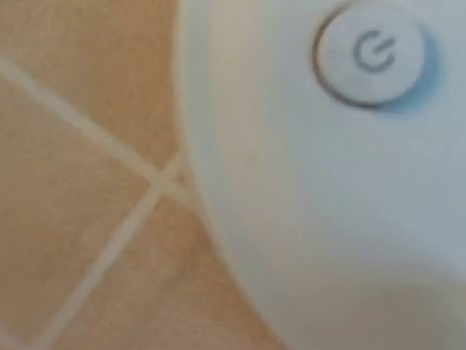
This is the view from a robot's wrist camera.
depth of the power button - 0.130 m
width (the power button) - 0.016 m
